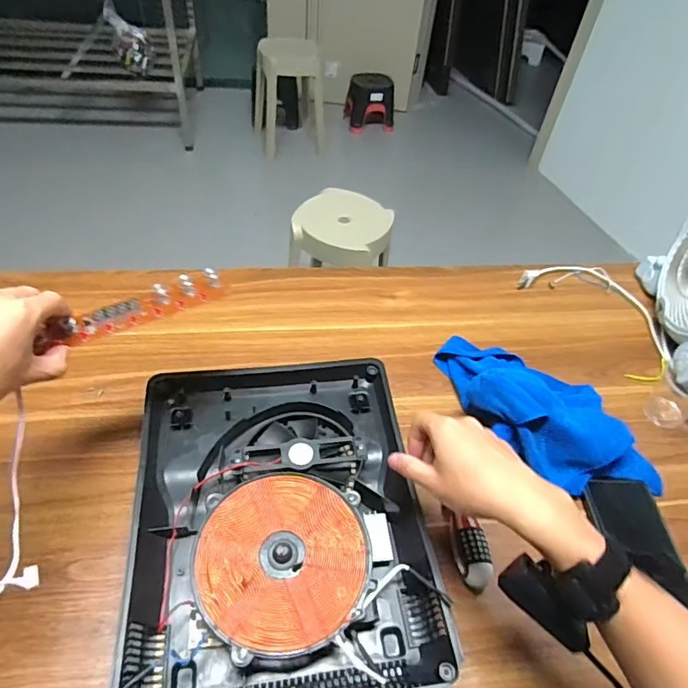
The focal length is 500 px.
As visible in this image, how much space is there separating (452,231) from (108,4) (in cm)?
186.6

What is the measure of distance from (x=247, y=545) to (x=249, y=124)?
2463 millimetres

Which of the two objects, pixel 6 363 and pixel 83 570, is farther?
pixel 83 570

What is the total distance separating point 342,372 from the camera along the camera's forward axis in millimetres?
608

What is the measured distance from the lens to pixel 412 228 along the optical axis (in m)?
2.588

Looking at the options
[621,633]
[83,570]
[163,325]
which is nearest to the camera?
[621,633]

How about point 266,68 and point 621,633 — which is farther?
point 266,68

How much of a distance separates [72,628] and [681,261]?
2.906ft

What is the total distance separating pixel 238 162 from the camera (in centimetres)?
260.8

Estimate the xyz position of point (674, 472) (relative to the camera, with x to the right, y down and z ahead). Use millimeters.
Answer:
(409, 159, 624)

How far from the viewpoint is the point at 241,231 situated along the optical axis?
276.1cm

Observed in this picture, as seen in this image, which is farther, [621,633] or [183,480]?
[183,480]

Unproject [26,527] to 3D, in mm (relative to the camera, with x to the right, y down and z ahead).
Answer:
(-311, 180, 495)

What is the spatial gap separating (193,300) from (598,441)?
46.1cm

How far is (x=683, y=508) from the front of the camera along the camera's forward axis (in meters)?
0.582

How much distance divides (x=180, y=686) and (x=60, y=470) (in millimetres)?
251

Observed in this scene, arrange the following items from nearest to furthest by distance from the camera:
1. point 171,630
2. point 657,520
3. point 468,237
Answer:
point 171,630 < point 657,520 < point 468,237

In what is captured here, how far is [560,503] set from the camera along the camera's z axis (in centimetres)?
37.0

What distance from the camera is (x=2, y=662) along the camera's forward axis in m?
0.433

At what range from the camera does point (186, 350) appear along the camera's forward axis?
0.671 meters

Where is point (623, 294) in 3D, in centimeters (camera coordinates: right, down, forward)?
(46.1, -8.1, 83.2)

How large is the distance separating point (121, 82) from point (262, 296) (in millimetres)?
2164

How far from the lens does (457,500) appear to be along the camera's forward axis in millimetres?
396
